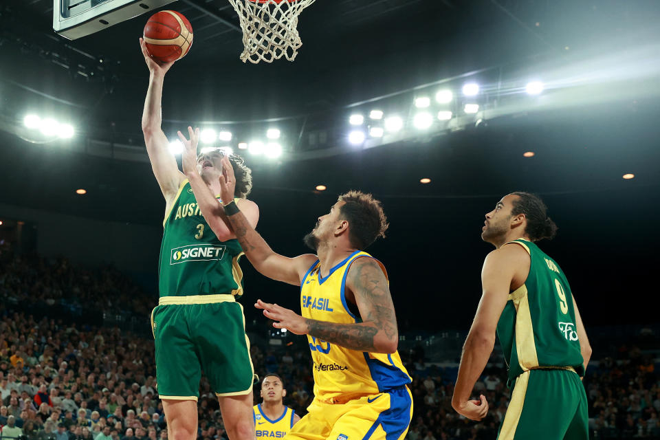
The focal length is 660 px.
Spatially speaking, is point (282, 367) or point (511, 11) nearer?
point (511, 11)

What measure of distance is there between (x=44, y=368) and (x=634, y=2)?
13.2m

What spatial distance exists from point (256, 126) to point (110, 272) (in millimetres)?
7472

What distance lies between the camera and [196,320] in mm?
4031

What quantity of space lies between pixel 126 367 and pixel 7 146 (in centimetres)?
607

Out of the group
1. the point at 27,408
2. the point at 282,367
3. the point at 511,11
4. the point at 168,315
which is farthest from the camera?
the point at 282,367

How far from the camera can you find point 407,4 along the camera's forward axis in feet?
45.5

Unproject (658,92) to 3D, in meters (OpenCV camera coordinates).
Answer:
(6.31, -2.45, 12.69)

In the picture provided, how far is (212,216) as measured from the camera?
13.1 feet

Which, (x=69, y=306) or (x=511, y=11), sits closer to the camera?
(x=511, y=11)

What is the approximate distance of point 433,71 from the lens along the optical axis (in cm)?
1545

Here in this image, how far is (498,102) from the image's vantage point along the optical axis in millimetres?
13711

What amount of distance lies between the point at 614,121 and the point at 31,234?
1693 cm

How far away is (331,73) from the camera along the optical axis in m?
16.6

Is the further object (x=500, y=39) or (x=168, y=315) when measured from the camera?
(x=500, y=39)

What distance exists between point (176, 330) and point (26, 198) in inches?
710

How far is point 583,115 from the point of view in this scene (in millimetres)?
13867

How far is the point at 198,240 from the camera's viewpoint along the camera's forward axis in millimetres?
4199

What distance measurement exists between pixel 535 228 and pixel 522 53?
1169cm

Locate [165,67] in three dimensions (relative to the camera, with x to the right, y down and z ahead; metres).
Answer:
(-1.17, -1.08, 4.68)

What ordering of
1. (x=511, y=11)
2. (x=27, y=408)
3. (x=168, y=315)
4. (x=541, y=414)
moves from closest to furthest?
(x=541, y=414) → (x=168, y=315) → (x=27, y=408) → (x=511, y=11)

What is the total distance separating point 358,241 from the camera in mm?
3748

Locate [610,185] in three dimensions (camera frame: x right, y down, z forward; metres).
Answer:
(7.38, -0.92, 17.42)
